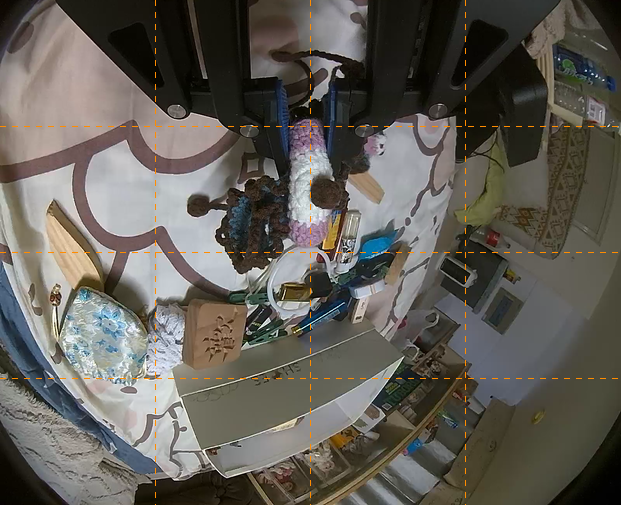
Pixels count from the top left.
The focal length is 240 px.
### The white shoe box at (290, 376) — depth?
Around 25.4 centimetres

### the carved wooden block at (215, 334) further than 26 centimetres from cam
Nope

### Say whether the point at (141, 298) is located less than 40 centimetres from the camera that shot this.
Yep

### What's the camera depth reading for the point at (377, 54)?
Around 4.4 centimetres

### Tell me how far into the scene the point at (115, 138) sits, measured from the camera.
Around 11.0 centimetres

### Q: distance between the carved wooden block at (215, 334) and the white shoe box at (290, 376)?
Around 11.8 centimetres

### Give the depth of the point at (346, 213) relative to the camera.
Around 26.2 centimetres

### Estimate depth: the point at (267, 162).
Around 18.7 centimetres

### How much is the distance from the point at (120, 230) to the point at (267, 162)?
Around 13.0 centimetres

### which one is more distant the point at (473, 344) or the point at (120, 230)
The point at (473, 344)

